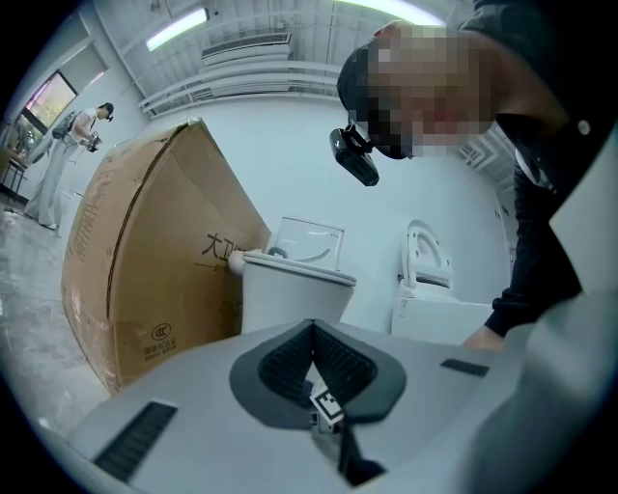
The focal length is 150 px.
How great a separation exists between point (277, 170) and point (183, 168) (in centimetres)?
99.6

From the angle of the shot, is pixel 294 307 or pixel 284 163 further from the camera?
pixel 284 163

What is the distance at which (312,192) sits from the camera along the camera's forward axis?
1.067 metres

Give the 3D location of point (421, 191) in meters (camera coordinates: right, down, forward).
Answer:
(1.070, -0.530, 1.134)

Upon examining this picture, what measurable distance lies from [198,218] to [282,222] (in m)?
0.491

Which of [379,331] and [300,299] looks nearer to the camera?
[300,299]

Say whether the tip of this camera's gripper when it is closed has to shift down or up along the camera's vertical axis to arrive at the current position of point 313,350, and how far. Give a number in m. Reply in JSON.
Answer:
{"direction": "down", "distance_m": 0.028}

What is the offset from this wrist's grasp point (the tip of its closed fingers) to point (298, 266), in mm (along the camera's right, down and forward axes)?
(-27, -15, 170)

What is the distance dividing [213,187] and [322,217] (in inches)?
30.33

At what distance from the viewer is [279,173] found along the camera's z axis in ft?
3.613

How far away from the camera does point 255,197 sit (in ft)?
3.428

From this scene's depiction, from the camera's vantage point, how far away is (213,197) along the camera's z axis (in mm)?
352

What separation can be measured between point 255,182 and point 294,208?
402 mm

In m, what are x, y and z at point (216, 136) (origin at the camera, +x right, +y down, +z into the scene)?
(-1.013, -1.223, 1.218)

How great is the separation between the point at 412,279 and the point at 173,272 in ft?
3.380

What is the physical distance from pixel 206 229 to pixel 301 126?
1523 millimetres

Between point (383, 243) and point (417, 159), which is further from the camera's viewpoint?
point (417, 159)

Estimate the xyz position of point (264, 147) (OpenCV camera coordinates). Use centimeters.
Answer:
(-41.6, -93.5, 117.3)

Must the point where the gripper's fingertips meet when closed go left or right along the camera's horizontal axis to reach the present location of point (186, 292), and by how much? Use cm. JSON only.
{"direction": "left", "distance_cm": 33.0}

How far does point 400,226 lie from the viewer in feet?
3.394

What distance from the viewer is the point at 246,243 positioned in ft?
2.079

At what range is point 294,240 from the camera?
75.6 centimetres

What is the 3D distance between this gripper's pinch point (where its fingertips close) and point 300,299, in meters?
0.199

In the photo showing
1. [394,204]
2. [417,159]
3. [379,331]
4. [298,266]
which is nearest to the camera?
[298,266]

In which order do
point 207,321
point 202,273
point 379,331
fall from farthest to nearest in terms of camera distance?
1. point 379,331
2. point 207,321
3. point 202,273

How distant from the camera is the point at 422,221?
97.5cm

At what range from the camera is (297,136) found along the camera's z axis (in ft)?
4.003
